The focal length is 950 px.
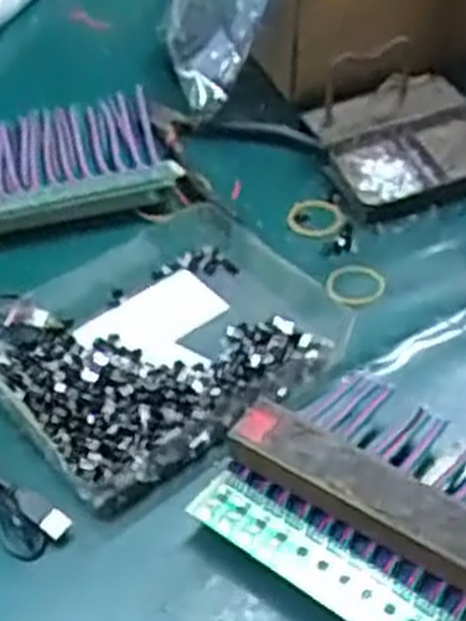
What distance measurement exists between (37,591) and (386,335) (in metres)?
0.248

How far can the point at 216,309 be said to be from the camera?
1.914ft

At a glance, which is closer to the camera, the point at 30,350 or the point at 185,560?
the point at 185,560

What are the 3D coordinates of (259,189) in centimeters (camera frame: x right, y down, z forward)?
(1.7, -8.1, 66.3)

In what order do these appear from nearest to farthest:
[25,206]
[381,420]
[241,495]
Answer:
[241,495]
[381,420]
[25,206]

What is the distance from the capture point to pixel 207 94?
2.256 ft

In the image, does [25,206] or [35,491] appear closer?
[35,491]

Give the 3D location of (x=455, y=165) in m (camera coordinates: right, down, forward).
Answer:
(0.147, -0.095, 0.664)

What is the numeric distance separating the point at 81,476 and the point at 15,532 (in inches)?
1.74

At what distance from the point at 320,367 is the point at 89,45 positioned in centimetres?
41.5

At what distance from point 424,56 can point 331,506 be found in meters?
0.382

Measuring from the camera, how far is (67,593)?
454mm

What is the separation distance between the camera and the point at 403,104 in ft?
2.270

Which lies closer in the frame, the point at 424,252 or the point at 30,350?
the point at 30,350

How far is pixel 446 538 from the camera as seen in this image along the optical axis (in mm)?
432

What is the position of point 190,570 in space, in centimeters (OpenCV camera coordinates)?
(-2.1, 12.9, 46.5)

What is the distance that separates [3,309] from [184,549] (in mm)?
196

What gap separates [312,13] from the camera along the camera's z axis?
0.703m

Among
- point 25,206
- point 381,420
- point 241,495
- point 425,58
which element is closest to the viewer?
point 241,495

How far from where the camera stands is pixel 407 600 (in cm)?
42.8

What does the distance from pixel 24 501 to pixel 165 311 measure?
0.159 m

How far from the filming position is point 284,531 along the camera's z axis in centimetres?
45.2

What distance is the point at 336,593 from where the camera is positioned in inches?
17.00
